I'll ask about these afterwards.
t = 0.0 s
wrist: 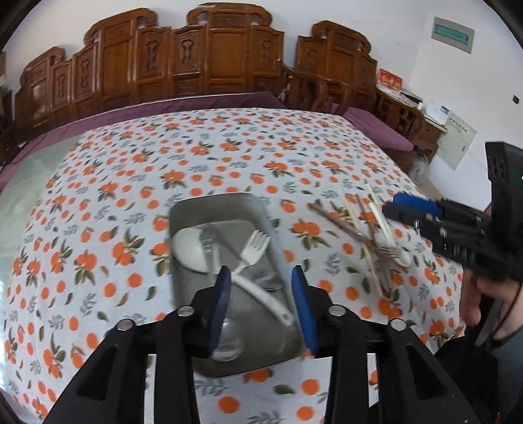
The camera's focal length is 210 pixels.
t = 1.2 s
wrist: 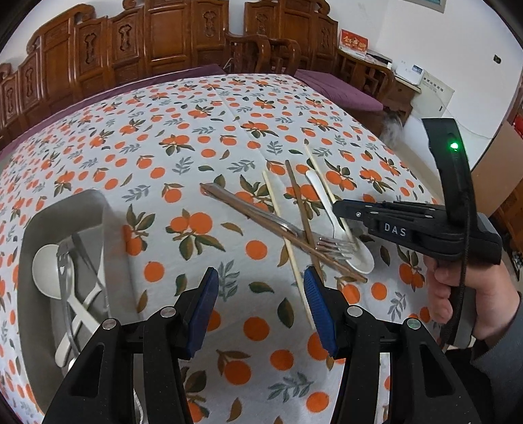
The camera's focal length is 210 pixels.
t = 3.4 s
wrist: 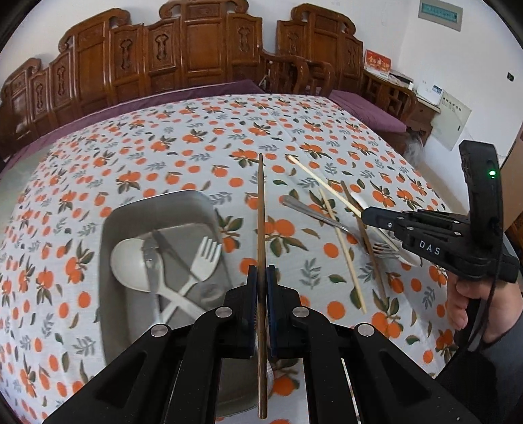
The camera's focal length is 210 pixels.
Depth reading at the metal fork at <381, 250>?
24.3 centimetres
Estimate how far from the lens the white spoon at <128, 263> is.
17.5 centimetres
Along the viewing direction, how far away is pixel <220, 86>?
98.8 centimetres
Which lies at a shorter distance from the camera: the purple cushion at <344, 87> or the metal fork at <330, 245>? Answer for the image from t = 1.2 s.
the metal fork
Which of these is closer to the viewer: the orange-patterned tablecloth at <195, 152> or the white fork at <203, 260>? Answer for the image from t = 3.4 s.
the white fork
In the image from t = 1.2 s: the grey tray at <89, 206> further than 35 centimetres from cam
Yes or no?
no
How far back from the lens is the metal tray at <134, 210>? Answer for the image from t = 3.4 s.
19.6 centimetres
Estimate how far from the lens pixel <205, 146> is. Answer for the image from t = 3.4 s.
36.4 centimetres
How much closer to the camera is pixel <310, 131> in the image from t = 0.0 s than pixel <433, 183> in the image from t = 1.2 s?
64.6 centimetres
